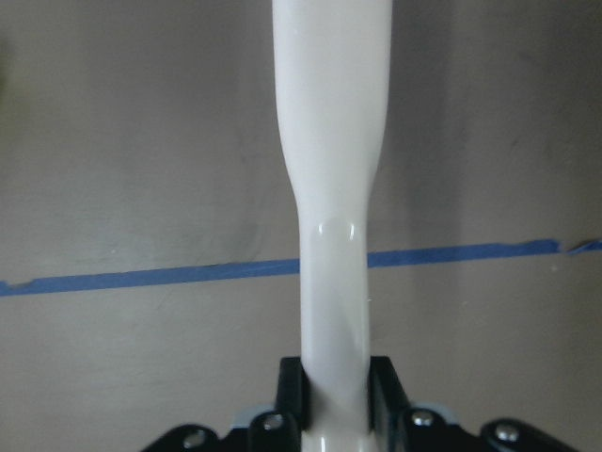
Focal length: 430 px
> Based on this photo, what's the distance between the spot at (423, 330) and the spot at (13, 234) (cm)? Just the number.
26.0
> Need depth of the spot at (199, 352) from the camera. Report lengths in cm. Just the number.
28.1
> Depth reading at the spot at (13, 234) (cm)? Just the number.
25.9
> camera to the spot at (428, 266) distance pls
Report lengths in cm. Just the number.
27.3
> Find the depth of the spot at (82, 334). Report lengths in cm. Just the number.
27.5
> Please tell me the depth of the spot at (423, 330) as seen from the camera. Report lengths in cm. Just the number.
28.3
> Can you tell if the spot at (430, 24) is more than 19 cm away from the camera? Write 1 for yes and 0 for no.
1
